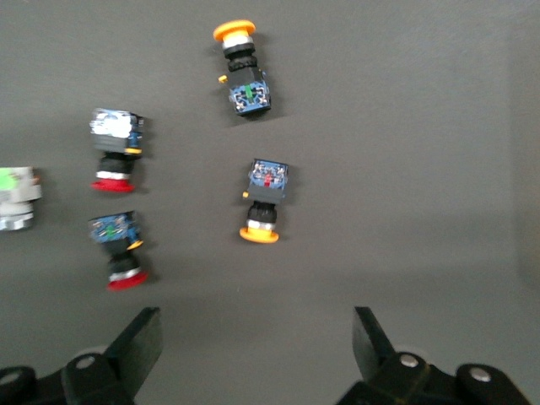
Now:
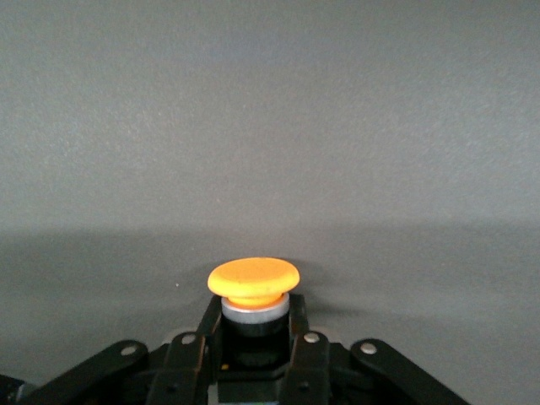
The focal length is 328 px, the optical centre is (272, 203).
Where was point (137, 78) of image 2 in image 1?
out of view
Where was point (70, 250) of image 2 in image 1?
[151, 37]
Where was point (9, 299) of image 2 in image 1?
[123, 70]
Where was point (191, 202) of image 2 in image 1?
out of view
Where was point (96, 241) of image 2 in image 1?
[165, 30]
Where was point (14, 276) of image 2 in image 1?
[124, 57]
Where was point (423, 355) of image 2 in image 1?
[343, 67]
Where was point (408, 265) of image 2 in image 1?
[330, 17]
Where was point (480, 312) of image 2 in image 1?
[370, 38]
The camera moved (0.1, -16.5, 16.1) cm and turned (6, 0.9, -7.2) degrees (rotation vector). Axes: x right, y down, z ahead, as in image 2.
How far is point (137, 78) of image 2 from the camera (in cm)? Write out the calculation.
Same point in image 1: out of view, so can't triangulate
Depth by eye ≈ 16.0 cm
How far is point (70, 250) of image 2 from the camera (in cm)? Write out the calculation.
Same point in image 1: (151, 37)
Lens distortion: small
Without the rotation = (151, 37) rotated by (-6, -0.9, 7.2) degrees = (170, 64)
Parallax in y = 64 − 250 = -186 px
Pixels from centre = 64 − 203 = -139 px
Depth = (focal length × move down − pixels from centre × move ahead) / parallax = (328 × (-16.5) − (-139) × 16.1) / (-186) = (-5412 − (-2237.9)) / (-186) = -3174.1 / (-186) = 17.1 cm
